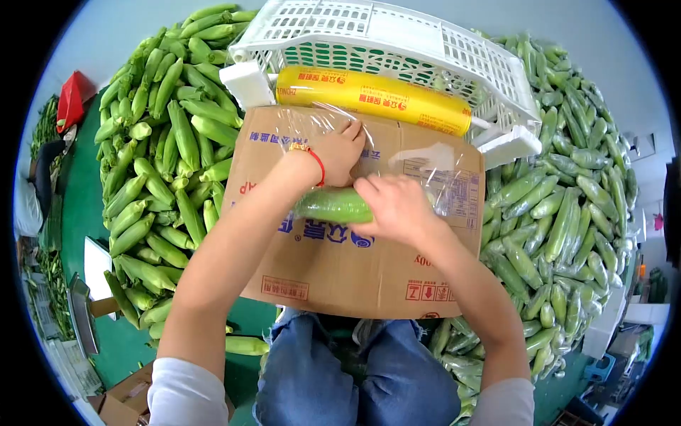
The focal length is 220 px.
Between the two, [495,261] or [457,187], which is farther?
[495,261]

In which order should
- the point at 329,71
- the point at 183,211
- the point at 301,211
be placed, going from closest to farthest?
the point at 301,211 < the point at 329,71 < the point at 183,211

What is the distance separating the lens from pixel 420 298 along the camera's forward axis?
1.137ft

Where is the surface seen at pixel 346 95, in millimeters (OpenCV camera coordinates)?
(-2, -228, 385)

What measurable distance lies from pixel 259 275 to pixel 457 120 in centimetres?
48.4

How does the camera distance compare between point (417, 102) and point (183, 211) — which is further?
point (183, 211)

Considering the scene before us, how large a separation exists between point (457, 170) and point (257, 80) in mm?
397

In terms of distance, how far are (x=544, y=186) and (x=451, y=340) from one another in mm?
590

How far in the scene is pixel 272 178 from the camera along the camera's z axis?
0.227m

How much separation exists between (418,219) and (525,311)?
646mm

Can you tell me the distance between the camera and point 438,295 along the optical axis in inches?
13.81

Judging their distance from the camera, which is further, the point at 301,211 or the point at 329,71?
the point at 329,71

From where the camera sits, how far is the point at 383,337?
384 mm

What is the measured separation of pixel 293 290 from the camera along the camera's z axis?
0.322 meters

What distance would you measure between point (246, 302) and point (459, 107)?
77.9 centimetres

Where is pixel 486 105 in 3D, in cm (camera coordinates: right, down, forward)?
(33.3, -25.7, 40.1)

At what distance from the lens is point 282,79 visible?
369 millimetres

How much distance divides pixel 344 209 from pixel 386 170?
12.5 centimetres

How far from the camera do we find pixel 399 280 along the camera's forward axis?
34.9 cm

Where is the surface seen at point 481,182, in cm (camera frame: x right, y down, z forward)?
(27.3, -6.3, 38.6)

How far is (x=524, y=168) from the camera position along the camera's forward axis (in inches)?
21.31

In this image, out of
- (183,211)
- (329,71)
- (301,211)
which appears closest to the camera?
(301,211)

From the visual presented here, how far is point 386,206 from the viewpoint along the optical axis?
0.284 metres
